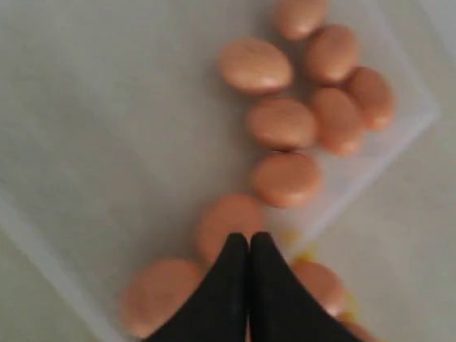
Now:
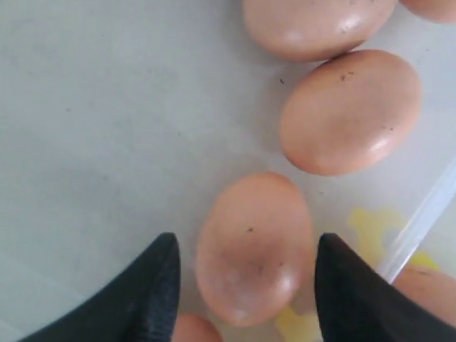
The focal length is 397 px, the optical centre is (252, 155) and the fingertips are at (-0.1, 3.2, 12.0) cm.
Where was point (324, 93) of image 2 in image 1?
[277, 163]
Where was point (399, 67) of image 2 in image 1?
[312, 163]
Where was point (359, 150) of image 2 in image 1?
[289, 194]
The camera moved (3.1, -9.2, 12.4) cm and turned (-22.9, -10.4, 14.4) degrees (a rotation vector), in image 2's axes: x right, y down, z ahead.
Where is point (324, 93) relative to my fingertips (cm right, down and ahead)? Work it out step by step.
Match in image 1: (277, 163)
Lens distortion: small
With the camera's turn undone = (277, 163) rotated by (22.9, 10.4, -14.4) degrees = (336, -22)
Shift in y = -22 − 93 = -115 px
Pixels from centre = -22 − 155 = -177 px
Depth = (focal length × move down − pixels from centre × move ahead) ÷ shift = (397 × (-9.2) − (-177) × 12.4) ÷ (-115) = (-3652.4 − (-2194.8)) ÷ (-115) = -1457.6 ÷ (-115) = 12.7 cm
Right of the camera = (x − centre x) × depth ÷ focal length = (324 − 252) × 12.7 ÷ 397 = 2.3 cm
Down from the camera = (y − centre y) × depth ÷ focal length = (93 − 155) × 12.7 ÷ 397 = -2.0 cm
From the fingertips = (right, down, depth) − fingertips = (2.3, -2.0, 12.7) − (-0.1, 3.2, 12.0) = (2.4, -5.2, 0.7) cm
Between the fingers? no
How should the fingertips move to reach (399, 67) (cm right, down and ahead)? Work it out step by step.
Match in image 1: (312, 163)
Lens distortion: small
With the camera's turn undone = (312, 163) rotated by (22.9, 10.4, -14.4) degrees = (376, -34)
Shift in y = -34 − 67 = -101 px
Pixels from centre = -34 − 155 = -189 px
Depth = (focal length × move down − pixels from centre × move ahead) ÷ shift = (397 × (-9.2) − (-189) × 12.4) ÷ (-101) = (-3652.4 − (-2343.6)) ÷ (-101) = -1308.8 ÷ (-101) = 13.0 cm
Right of the camera = (x − centre x) × depth ÷ focal length = (399 − 252) × 13.0 ÷ 397 = 4.8 cm
Down from the camera = (y − centre y) × depth ÷ focal length = (67 − 155) × 13.0 ÷ 397 = -2.9 cm
From the fingertips = (right, down, depth) − fingertips = (4.8, -2.9, 13.0) − (-0.1, 3.2, 12.0) = (4.9, -6.1, 1.0) cm
Between the fingers? no
